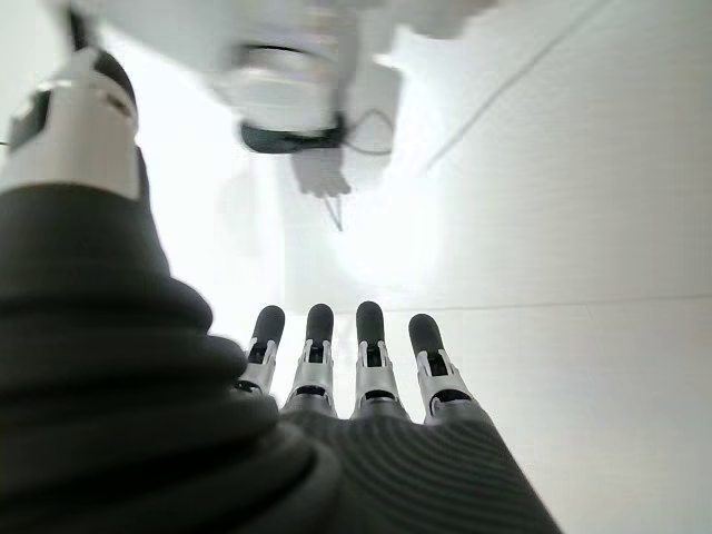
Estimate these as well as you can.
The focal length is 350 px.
Q1. What's the distance from my viewpoint to the spot at pixel 545,471?
A1. 0.667 metres

Q2. depth check: the spot at pixel 660,496 beyond the spot at pixel 507,138? Answer yes or no.
A2. yes

Q3. Could you estimate how far the spot at pixel 405,385 is from the camera?
A3. 0.649 metres

Q4. What depth does the camera see the spot at pixel 176,106 at?
A4. 0.580 metres

